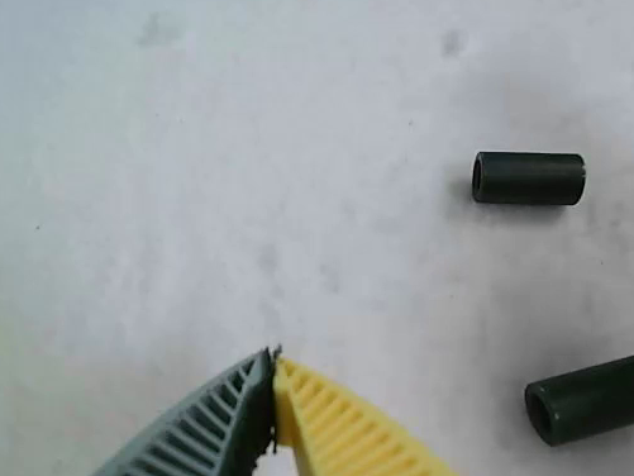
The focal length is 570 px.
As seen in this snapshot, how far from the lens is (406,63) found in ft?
0.877

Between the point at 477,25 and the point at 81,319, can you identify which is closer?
the point at 81,319

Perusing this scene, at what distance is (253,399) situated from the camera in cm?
11.6

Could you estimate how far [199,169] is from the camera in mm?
247

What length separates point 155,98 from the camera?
271 mm

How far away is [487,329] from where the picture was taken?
0.647 ft

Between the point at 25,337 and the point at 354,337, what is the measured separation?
125mm

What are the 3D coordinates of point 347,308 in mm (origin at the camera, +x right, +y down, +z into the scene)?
(11, 26, 207)

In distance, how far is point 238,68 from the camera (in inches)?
10.86

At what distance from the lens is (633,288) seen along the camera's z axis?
0.201 meters

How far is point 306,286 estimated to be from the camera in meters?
0.213

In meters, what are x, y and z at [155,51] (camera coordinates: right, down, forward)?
(-0.081, -0.093, 0.287)

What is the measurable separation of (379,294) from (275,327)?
1.56 inches

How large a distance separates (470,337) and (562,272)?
0.042 meters

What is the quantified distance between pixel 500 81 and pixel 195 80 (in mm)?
140

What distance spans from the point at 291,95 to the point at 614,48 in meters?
0.145

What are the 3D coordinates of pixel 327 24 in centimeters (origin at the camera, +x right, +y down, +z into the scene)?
(0.5, -10.5, 28.5)

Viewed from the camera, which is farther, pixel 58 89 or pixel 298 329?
pixel 58 89

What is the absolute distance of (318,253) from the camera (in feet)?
0.719

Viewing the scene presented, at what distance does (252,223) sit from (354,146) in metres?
0.056

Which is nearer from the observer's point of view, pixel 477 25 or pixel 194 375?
pixel 194 375
